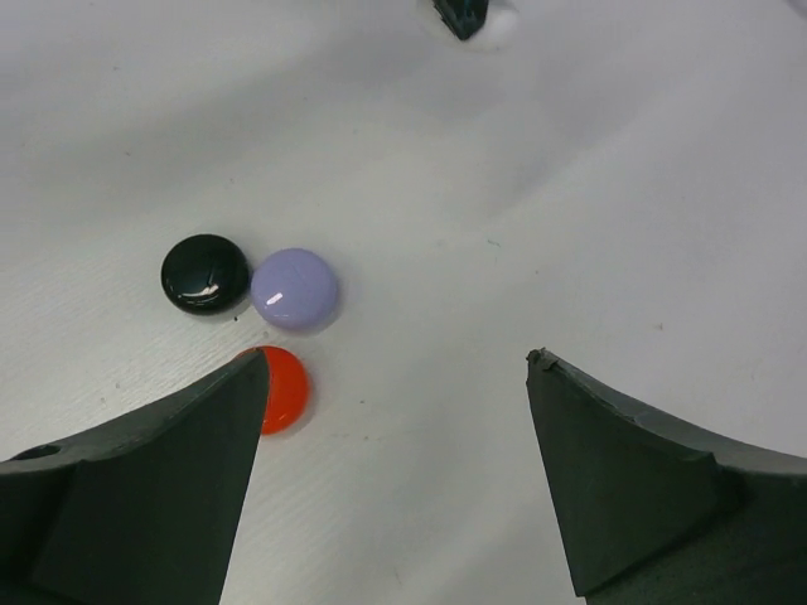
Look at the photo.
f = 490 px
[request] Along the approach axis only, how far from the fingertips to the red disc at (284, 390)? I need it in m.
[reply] Something like 0.051 metres.
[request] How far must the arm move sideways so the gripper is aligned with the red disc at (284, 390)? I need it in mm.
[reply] That's 62 millimetres left.
